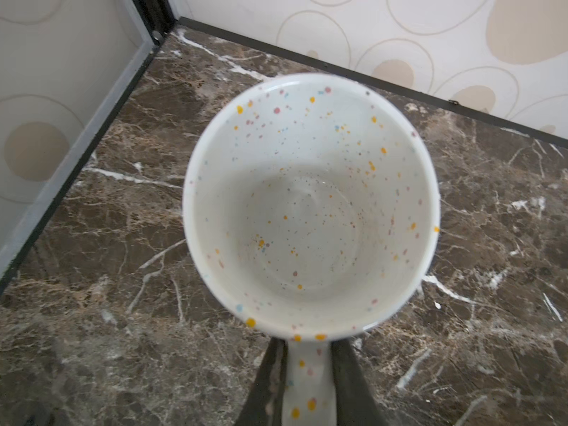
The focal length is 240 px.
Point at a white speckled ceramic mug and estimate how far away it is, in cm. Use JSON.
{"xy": [321, 154], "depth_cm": 11.9}
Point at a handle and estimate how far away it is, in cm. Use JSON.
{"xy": [309, 401], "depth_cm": 6.2}
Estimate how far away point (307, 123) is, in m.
0.10
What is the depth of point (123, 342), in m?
0.19
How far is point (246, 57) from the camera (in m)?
0.29
